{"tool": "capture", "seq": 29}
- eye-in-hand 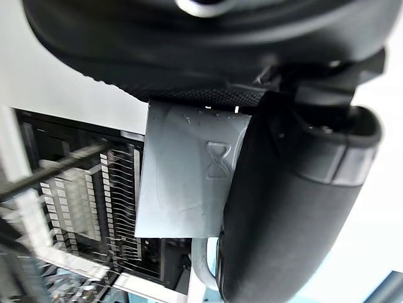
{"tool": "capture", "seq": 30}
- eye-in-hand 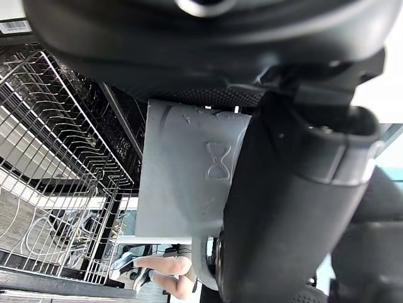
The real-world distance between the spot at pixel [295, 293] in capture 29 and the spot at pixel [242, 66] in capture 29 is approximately 73 millimetres.
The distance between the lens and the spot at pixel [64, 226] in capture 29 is 710 millimetres.
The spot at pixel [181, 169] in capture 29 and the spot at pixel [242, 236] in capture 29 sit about 37 millimetres from each other.
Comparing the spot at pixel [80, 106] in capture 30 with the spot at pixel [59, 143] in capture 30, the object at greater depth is the spot at pixel [59, 143] in capture 30.
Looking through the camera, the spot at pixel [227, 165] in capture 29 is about 82 millimetres away.
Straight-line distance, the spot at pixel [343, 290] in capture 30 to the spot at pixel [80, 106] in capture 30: 541 millimetres.
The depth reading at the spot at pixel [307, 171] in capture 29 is 44 millimetres.
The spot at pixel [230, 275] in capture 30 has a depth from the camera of 65 millimetres.
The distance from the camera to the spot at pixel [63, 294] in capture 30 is 302 millimetres.
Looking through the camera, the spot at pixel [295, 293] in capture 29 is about 63 millimetres away.
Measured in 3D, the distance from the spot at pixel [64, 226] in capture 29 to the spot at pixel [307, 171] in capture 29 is 916 millimetres.
